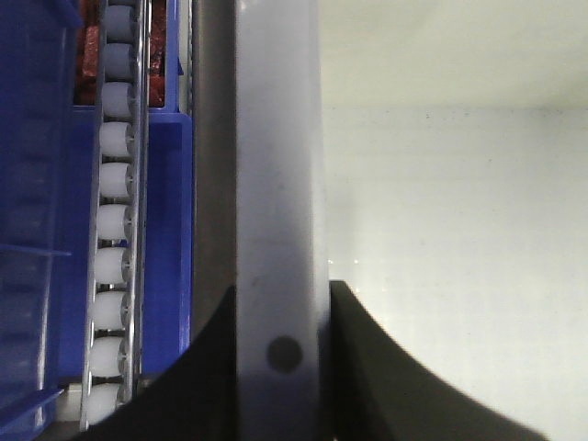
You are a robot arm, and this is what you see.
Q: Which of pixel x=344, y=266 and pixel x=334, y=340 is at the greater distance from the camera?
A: That's pixel x=344, y=266.
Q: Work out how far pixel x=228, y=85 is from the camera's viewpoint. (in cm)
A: 34.7 cm from the camera.
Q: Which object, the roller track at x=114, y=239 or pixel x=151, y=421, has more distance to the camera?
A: Farther: the roller track at x=114, y=239
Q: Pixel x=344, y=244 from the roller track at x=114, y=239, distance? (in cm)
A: It comes to 19.2 cm.
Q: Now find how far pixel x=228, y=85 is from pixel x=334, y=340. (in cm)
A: Straight line: 27.3 cm.
